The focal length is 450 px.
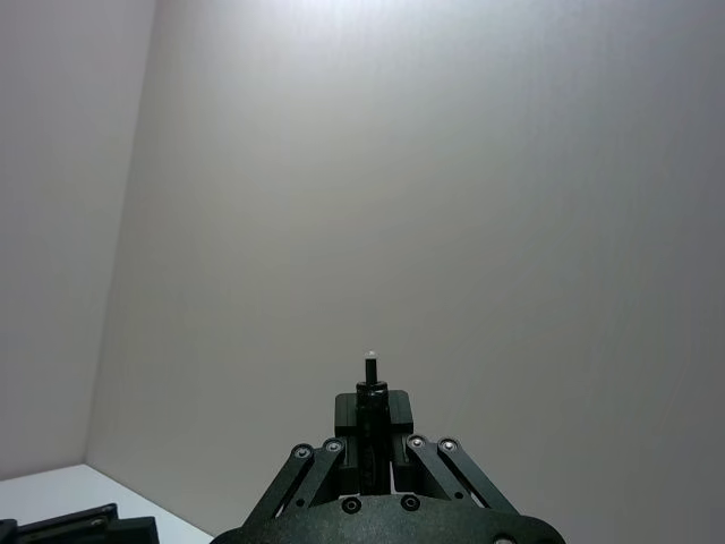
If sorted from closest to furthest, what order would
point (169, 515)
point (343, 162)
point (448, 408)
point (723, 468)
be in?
1. point (723, 468)
2. point (448, 408)
3. point (343, 162)
4. point (169, 515)

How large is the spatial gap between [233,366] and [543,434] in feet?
1.36

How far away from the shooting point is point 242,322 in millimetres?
632

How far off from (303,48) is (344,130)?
6.03 inches

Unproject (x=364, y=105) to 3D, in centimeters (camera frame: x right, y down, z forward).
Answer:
(0.6, -20.9, 56.0)

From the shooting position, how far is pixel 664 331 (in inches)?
14.53

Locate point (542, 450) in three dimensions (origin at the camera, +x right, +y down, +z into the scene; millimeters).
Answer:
(169, 165, 410)

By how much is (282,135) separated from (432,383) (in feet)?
1.28

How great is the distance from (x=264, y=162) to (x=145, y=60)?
0.34 m

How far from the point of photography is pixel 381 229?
0.53 m

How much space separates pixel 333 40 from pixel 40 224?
505 millimetres

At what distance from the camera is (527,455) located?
1.367 feet

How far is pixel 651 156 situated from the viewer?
15.31 inches

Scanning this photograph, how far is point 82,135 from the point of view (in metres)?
0.69

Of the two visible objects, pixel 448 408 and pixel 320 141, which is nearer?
pixel 448 408

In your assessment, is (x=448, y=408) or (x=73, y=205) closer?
(x=448, y=408)

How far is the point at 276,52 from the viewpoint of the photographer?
64.5 centimetres

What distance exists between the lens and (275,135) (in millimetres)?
631

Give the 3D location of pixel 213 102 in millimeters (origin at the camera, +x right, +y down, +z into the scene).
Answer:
(-233, -272, 709)

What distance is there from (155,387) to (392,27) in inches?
25.14

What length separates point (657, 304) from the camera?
1.228 ft

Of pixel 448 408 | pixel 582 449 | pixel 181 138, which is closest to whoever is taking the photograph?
pixel 582 449

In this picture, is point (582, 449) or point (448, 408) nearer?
point (582, 449)
